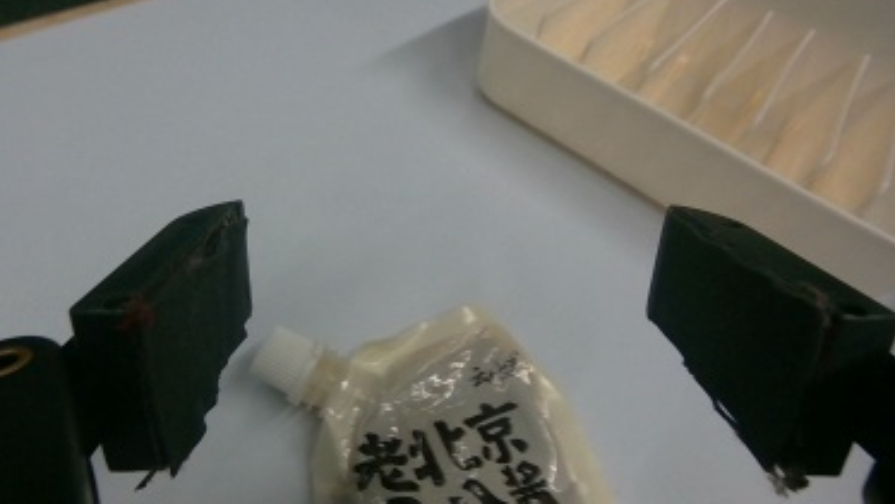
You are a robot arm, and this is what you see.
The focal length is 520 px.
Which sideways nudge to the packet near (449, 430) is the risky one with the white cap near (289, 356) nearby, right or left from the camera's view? Left.
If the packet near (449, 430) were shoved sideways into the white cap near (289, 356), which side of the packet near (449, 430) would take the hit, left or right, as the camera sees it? Left.
